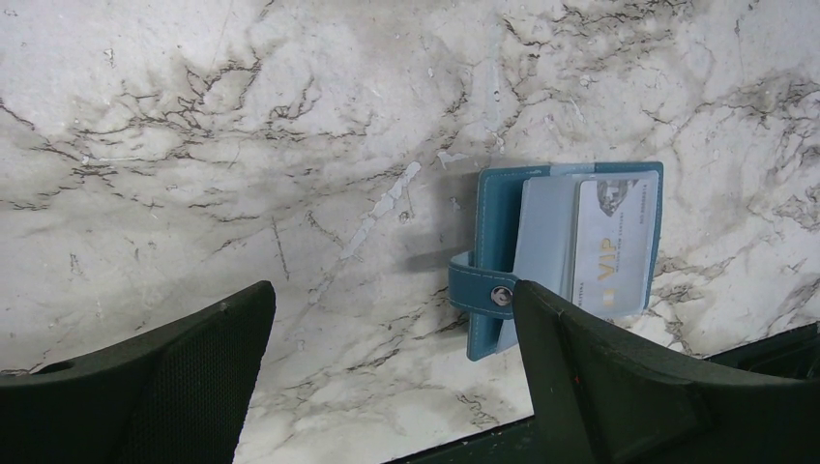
Operator: Suppose the pale silvery card near (616,197) moved straight down the image without any sideways drift. Would it end up in the right half of the frame?
Robot: yes
Operator: If the wallet near (483,277) were pushed straight away from the pale silvery card near (616,197), which way would it move from the camera's view, right or left?
Robot: left
